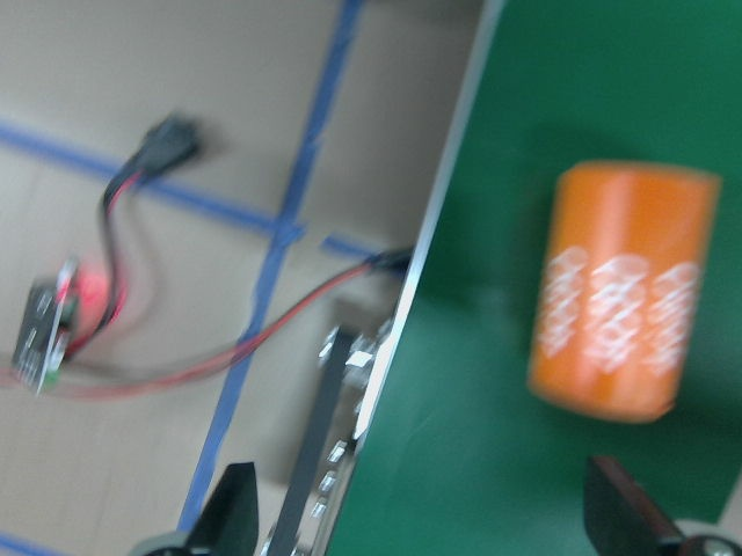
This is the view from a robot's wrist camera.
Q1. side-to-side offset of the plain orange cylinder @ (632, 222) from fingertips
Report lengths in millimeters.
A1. 76 mm to the right

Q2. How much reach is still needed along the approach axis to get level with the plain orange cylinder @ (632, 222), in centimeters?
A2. About 3.1 cm

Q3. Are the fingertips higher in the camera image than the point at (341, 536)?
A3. Yes

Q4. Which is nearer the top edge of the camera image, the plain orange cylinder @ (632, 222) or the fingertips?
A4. The plain orange cylinder @ (632, 222)

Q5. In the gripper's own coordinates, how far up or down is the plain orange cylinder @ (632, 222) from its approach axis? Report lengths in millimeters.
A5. 74 mm up

